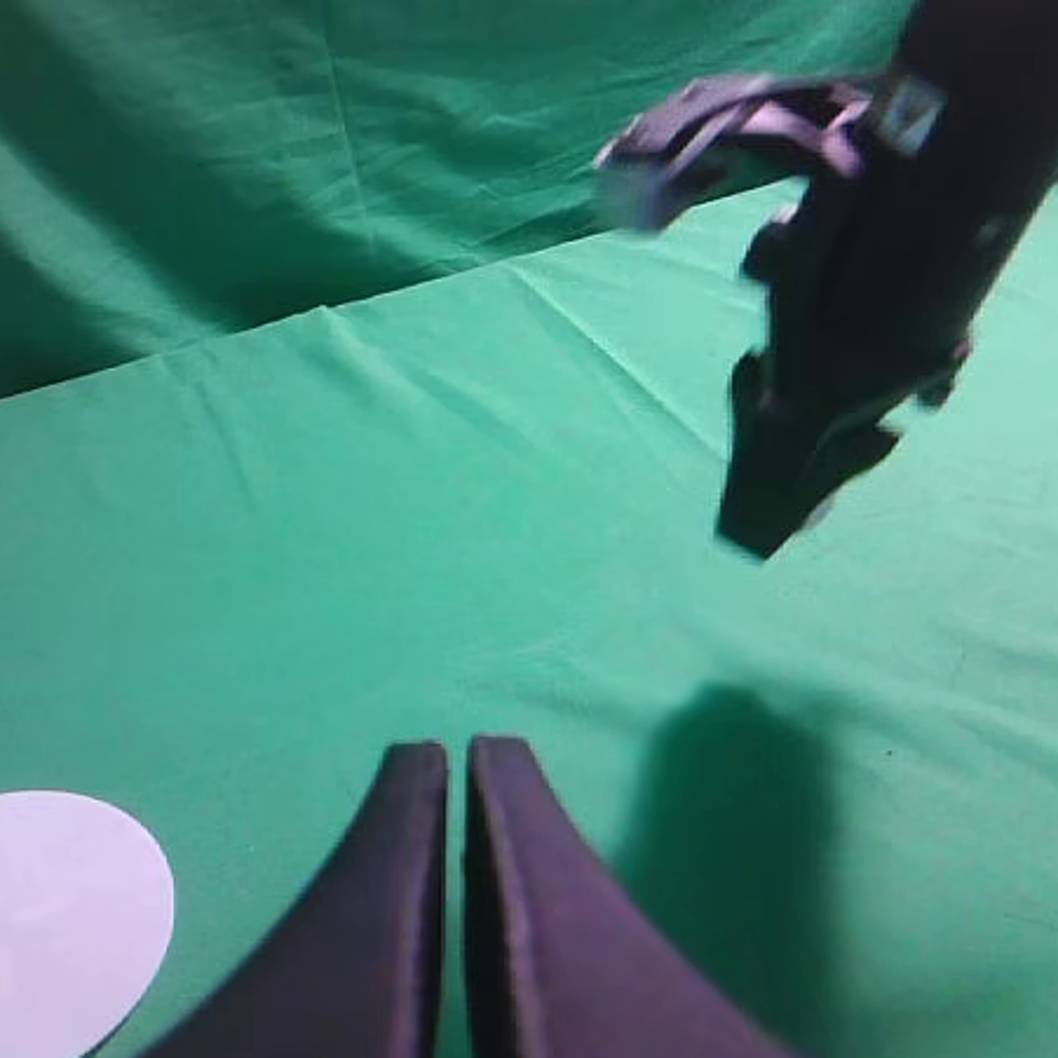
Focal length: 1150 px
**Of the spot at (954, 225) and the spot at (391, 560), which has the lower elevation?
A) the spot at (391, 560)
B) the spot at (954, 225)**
A

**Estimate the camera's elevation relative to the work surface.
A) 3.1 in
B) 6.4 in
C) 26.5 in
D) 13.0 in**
D

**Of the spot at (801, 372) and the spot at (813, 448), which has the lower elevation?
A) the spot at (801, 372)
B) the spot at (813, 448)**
B

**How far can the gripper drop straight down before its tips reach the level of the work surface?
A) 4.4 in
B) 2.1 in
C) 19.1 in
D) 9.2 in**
D

